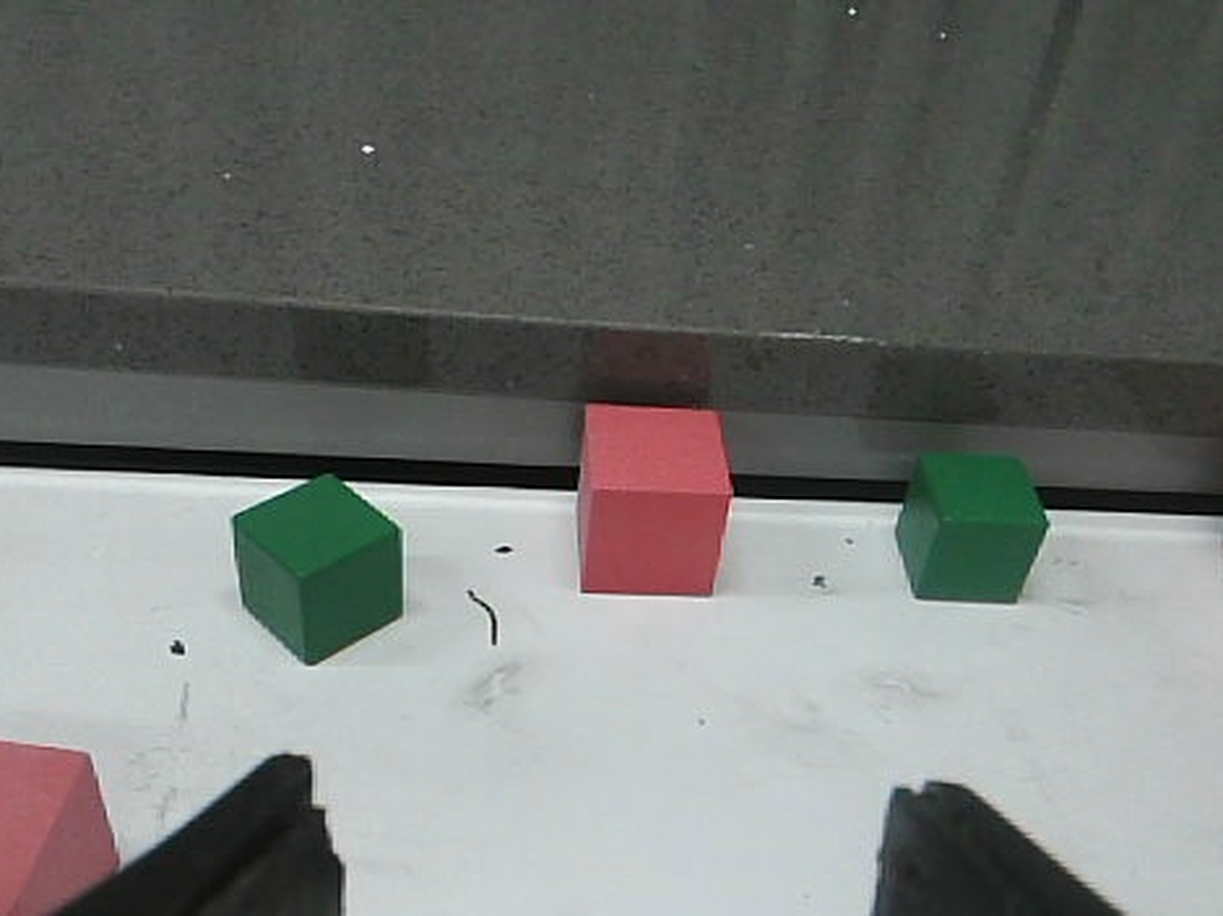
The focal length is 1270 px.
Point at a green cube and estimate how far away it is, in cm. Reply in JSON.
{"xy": [321, 558], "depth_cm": 49.3}
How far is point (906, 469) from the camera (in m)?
0.627
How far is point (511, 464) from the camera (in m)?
0.613
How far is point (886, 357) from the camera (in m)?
0.574
